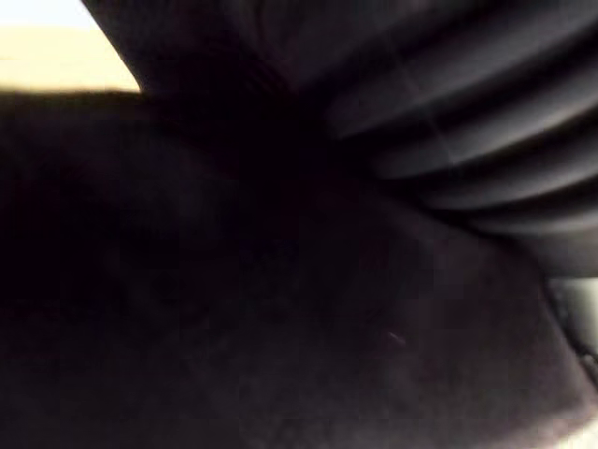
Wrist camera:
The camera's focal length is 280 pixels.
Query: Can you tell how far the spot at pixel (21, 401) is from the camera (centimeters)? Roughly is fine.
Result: approx. 7 centimeters
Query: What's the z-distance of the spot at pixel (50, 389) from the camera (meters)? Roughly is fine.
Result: approx. 0.07 meters
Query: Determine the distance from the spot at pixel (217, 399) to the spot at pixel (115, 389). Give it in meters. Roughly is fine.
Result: approx. 0.03 meters
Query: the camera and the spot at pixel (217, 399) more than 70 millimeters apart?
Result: yes
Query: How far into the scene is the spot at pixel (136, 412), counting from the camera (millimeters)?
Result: approx. 80 millimeters
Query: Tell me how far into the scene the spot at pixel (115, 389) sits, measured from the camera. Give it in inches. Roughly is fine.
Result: approx. 3 inches
